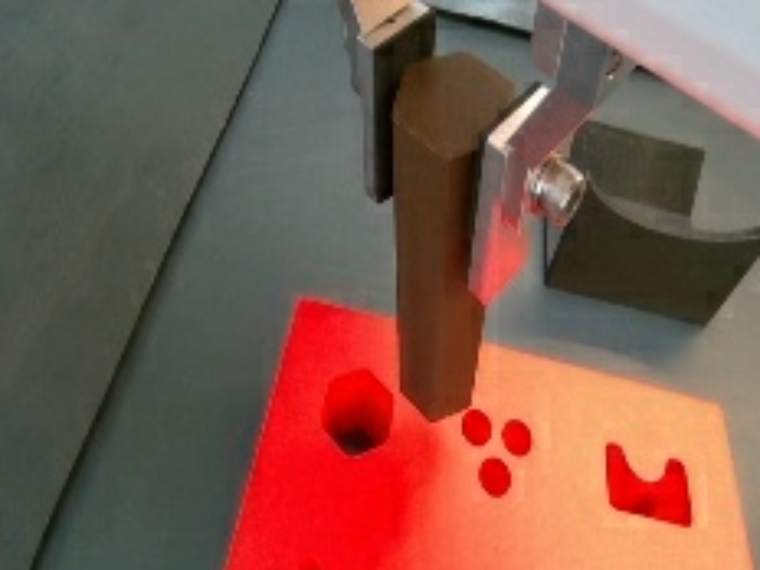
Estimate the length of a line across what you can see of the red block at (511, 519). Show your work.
Real size ≈ 23.3 cm
Edges: (240, 519), (741, 519)
Apparent size = 741 - 240 = 501 px
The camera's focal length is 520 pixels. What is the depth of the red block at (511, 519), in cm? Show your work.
Depth = focal length × real size / apparent size = 520 × 23.3 / 501 = 24.2 cm
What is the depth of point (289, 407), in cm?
24.1
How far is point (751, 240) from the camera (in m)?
0.311
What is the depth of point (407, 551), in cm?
21.8
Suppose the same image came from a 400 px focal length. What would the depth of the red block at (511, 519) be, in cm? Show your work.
Depth = focal length × real size / apparent size = 400 × 23.3 / 501 = 18.6 cm
